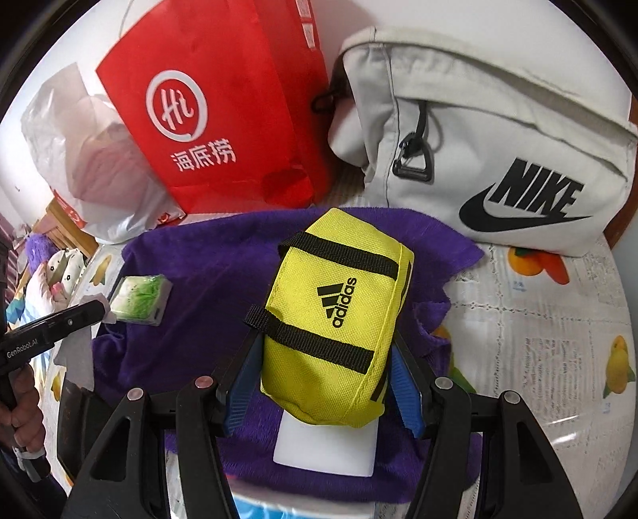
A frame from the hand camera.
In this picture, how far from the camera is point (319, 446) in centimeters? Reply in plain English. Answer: I'd estimate 10.3 cm.
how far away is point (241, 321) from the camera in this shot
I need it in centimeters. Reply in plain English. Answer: Maybe 19.9 cm.
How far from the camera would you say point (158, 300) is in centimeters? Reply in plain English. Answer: Somewhere near 21.1 cm.
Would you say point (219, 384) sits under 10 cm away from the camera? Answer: yes
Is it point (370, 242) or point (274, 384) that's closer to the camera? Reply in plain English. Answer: Point (274, 384), I think.
